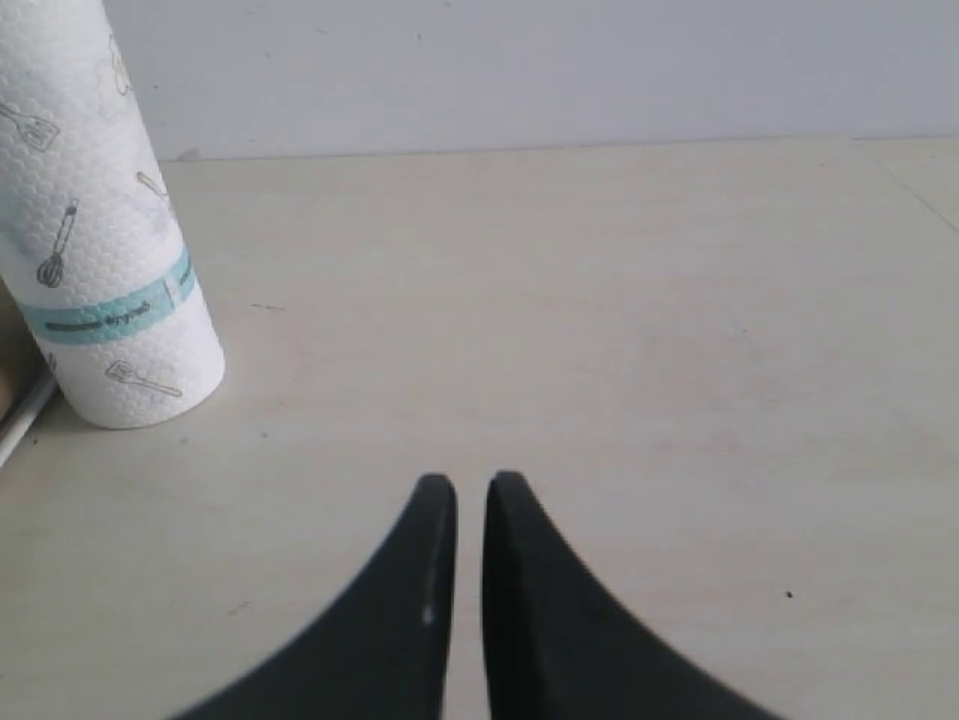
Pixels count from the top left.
1. How far are the pincers' tips from the roll at (98, 270)? Answer in cm. Write numbers in words.
twenty-eight centimetres
